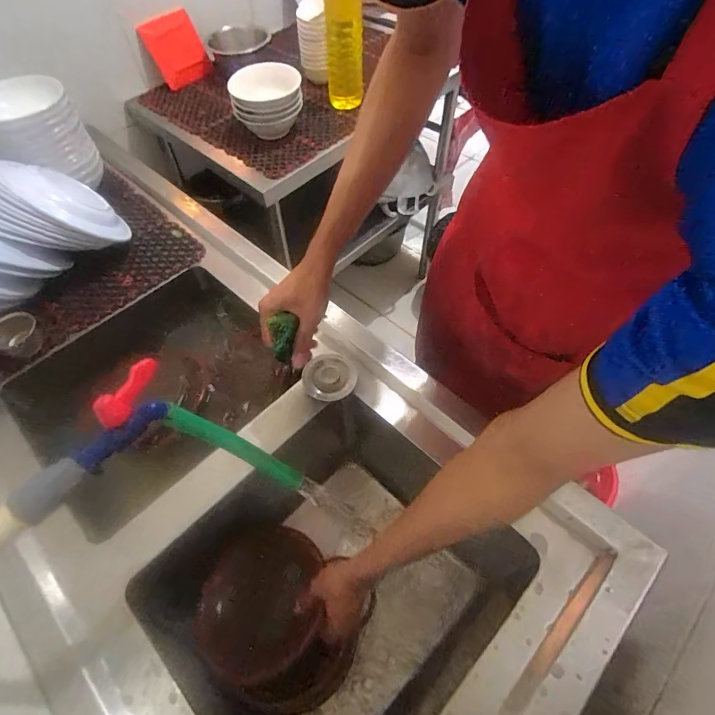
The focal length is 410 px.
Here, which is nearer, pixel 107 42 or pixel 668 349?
pixel 668 349

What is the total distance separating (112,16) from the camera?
3.529ft

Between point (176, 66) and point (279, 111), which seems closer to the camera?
point (279, 111)

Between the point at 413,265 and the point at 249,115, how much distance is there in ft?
4.77

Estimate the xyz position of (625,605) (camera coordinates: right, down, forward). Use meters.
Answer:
(0.302, 0.281, 0.464)

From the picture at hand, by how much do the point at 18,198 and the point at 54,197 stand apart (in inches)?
2.21

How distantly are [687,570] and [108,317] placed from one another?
1.01 meters

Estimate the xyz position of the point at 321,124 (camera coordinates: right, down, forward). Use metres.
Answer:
(-0.092, -0.580, 1.053)

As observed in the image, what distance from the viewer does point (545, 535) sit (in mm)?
521

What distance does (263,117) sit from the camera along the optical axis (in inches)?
37.90

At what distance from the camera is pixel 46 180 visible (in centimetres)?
75.4

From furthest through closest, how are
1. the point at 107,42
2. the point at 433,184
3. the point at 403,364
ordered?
the point at 433,184 → the point at 107,42 → the point at 403,364

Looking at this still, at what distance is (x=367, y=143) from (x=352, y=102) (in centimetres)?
74.2

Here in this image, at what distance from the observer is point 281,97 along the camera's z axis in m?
0.96

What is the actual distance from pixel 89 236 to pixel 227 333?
13.06 inches

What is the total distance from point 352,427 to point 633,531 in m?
0.52

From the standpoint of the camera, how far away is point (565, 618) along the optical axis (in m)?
0.47

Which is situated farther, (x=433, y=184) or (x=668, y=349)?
(x=433, y=184)

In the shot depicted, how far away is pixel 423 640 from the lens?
67.8 cm

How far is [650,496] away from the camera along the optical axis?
2.430ft

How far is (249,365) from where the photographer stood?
0.74 meters

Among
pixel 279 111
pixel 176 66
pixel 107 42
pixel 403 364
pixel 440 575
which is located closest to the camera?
pixel 403 364

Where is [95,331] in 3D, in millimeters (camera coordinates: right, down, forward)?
(-475, -46, 726)
